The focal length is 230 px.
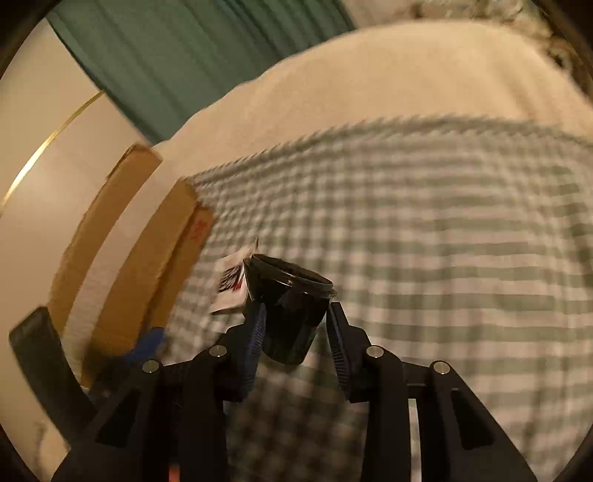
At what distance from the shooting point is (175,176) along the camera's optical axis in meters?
0.20

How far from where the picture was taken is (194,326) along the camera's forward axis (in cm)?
19.3

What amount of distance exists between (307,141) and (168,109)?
3.834 feet

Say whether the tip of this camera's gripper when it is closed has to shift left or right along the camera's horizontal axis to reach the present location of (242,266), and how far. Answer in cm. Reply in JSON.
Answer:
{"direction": "left", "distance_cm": 5.0}

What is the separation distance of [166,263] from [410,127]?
276mm

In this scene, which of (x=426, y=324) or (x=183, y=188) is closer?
(x=426, y=324)

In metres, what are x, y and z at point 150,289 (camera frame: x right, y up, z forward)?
(-0.154, -0.043, 0.203)

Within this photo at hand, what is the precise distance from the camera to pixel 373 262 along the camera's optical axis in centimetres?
14.5

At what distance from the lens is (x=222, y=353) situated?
0.07 m

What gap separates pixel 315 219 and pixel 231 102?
394mm

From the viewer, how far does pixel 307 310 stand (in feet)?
0.36

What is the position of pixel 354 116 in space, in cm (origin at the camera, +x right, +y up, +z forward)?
(6.1, 14.1, 20.9)

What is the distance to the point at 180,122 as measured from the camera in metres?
1.00

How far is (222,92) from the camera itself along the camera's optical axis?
1222mm

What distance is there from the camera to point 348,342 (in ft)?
0.28

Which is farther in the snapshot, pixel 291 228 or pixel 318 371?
pixel 291 228

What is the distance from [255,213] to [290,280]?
5.65 inches

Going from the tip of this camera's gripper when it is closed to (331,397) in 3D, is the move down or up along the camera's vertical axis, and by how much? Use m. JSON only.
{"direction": "down", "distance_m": 0.048}

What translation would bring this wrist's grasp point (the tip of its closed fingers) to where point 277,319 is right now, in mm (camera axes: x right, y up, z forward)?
(-11, 0, -16)

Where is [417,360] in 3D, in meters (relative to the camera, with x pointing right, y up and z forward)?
(0.066, -0.061, 0.100)

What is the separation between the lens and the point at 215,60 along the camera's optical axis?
1125mm

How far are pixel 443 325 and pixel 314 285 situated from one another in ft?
0.25

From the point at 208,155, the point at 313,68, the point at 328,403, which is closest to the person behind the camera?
the point at 328,403

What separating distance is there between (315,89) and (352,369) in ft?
1.02

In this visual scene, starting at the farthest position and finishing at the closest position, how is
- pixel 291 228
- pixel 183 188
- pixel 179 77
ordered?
pixel 179 77 > pixel 183 188 > pixel 291 228

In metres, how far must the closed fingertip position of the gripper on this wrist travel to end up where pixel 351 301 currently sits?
0.04

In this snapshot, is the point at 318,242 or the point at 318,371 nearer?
the point at 318,371
